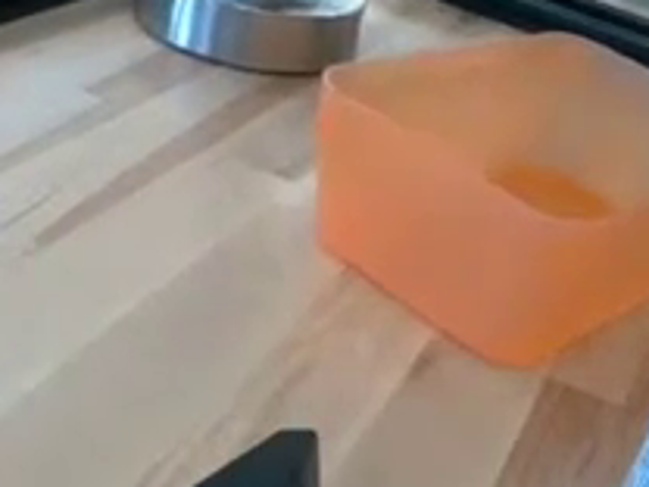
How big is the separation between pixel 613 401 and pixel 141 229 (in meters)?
0.191

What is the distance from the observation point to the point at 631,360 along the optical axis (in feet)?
1.255

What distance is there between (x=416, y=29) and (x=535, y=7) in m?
0.115

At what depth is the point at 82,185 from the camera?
16.64 inches

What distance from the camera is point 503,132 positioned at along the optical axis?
0.508 meters

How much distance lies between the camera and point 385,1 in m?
0.759

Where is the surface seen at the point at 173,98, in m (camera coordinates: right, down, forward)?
(-0.072, -0.070, 0.513)

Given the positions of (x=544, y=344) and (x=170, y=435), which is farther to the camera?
(x=544, y=344)

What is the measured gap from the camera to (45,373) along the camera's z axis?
320 millimetres

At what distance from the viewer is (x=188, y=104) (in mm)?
509

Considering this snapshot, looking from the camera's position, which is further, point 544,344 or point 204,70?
point 204,70

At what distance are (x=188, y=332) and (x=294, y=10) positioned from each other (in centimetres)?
26.6

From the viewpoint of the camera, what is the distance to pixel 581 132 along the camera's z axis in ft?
1.690

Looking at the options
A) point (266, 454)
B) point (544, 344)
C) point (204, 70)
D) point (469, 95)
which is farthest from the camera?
point (204, 70)

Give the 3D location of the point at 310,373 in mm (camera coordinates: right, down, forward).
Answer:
(-4, 44, 342)

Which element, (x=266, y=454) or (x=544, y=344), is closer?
(x=266, y=454)

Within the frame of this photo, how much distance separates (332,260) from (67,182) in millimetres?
111

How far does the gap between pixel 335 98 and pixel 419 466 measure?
151 millimetres

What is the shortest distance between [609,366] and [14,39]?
34.3 cm

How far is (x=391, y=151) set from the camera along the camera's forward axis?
1.249 feet

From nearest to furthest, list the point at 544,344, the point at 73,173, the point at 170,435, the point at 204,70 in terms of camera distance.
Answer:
the point at 170,435, the point at 544,344, the point at 73,173, the point at 204,70

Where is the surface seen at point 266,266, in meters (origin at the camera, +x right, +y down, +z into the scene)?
(-0.021, 0.009, 0.394)

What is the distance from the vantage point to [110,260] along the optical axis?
1.245 ft
